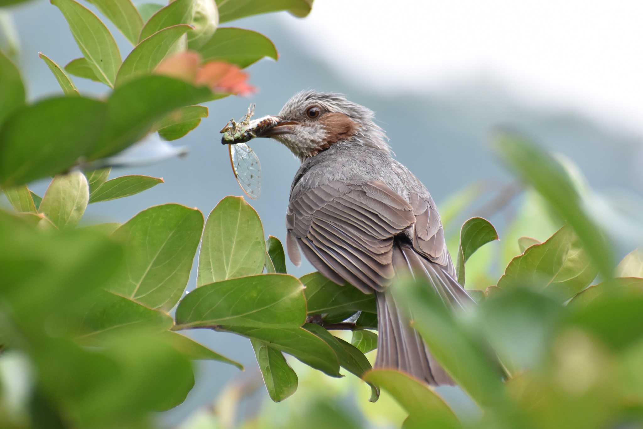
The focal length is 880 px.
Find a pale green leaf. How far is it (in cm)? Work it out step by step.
Location: (245, 303)
Edge pixels: (176, 309), (303, 298)
Apparent size = sqrt((303 - 176)^2 + (309 - 298)^2) = 127 px
Physical size: about 8.2 cm
Distance = focal length * physical size / apparent size = 880 * 8.2 / 127 = 56.8 cm
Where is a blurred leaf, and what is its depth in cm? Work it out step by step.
Location: (556, 194)
Edge pixels: (506, 133), (613, 268)
Apparent size = sqrt((613 - 506)^2 + (268 - 133)^2) = 172 px
Physical size: about 8.0 cm
Distance = focal length * physical size / apparent size = 880 * 8.0 / 172 = 40.9 cm
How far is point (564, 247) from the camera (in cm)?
64.8
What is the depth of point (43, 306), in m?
0.400
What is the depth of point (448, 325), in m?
0.409
